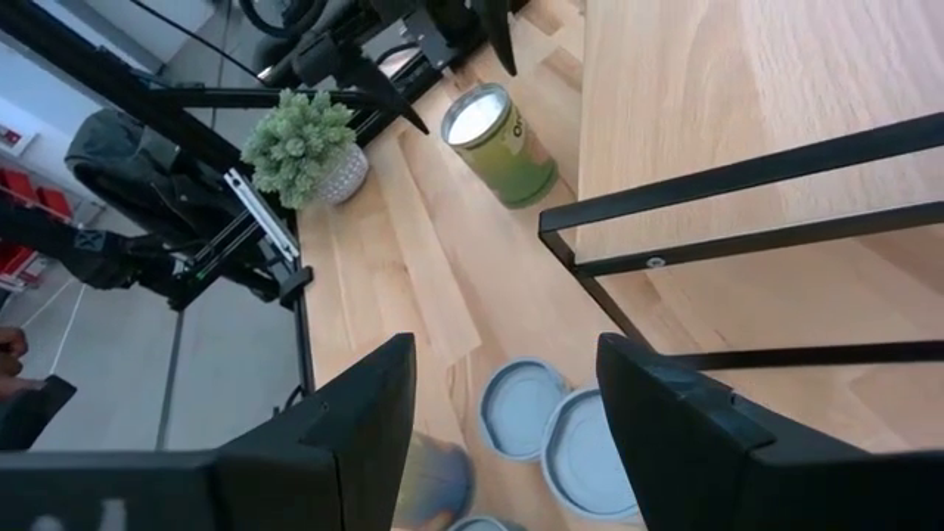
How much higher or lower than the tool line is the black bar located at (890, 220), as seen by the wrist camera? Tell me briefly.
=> 0.015 m up in the tool frame.
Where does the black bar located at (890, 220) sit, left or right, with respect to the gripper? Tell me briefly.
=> Hmm, right.
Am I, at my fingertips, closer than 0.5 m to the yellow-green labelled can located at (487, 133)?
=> Yes
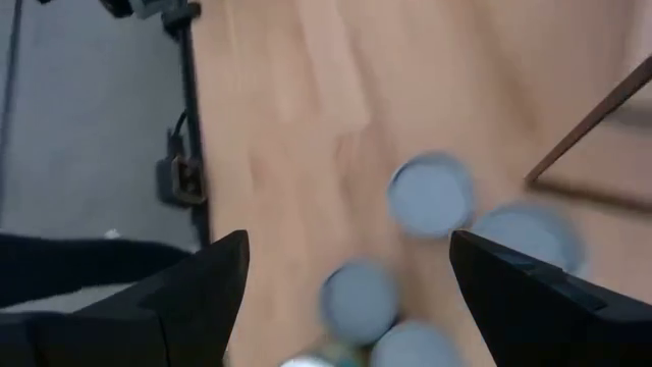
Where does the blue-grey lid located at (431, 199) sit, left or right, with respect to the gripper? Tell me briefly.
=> Hmm, right.
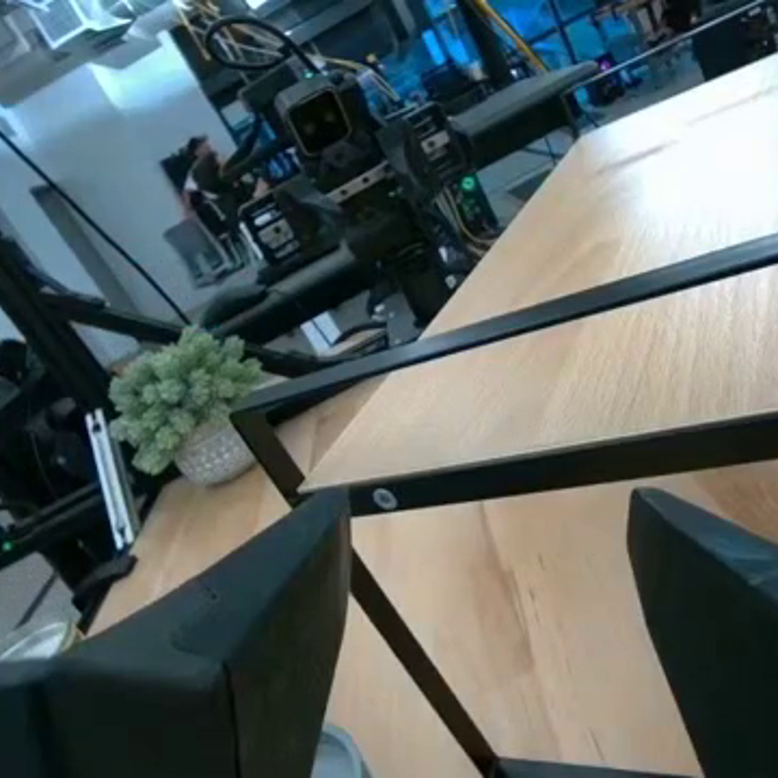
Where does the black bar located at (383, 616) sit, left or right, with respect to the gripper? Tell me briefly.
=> Hmm, left.
